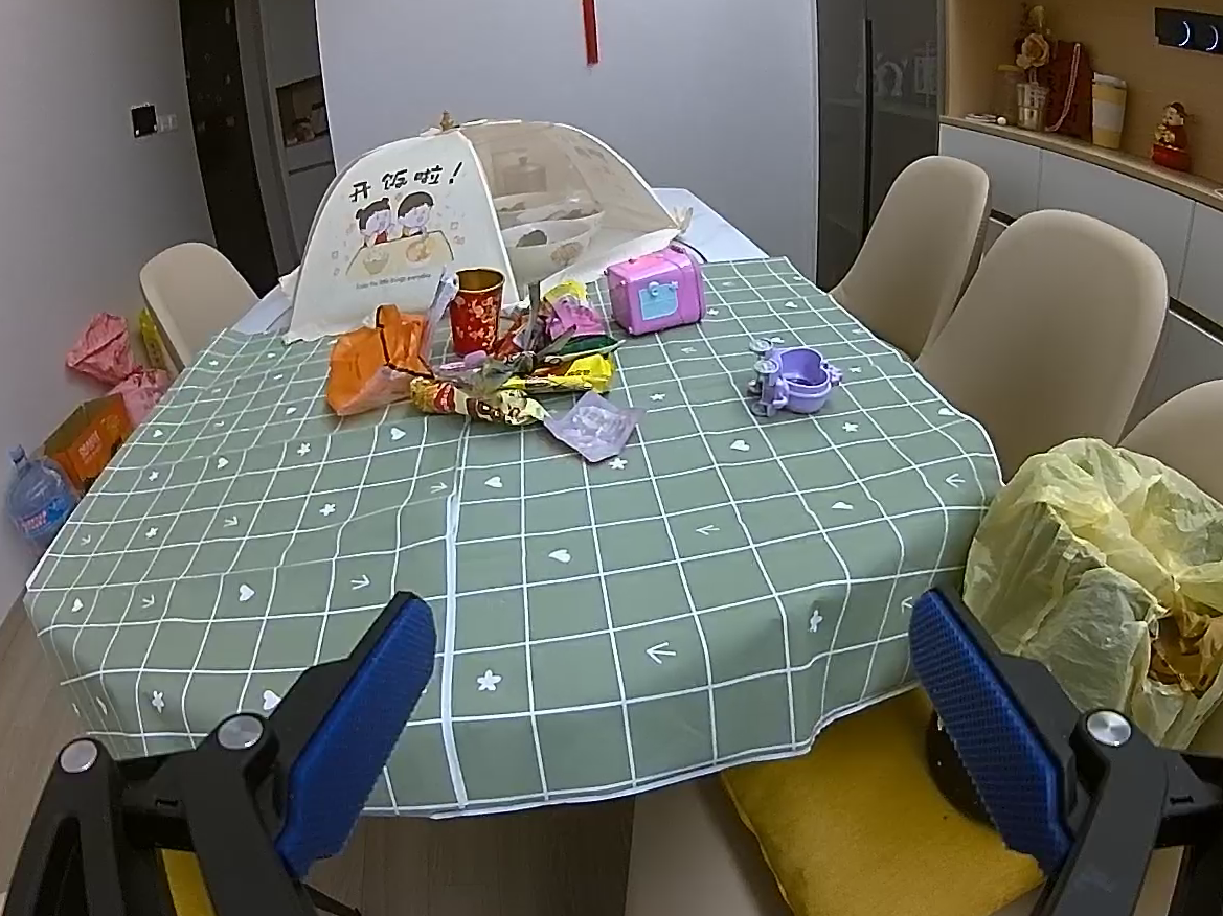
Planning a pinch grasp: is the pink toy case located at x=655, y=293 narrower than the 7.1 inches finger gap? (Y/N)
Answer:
Y
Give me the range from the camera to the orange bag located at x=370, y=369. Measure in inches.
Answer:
23.7 inches
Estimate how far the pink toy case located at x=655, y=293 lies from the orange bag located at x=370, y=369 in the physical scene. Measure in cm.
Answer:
31.3 centimetres
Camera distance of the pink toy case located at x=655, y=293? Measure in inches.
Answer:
27.1 inches
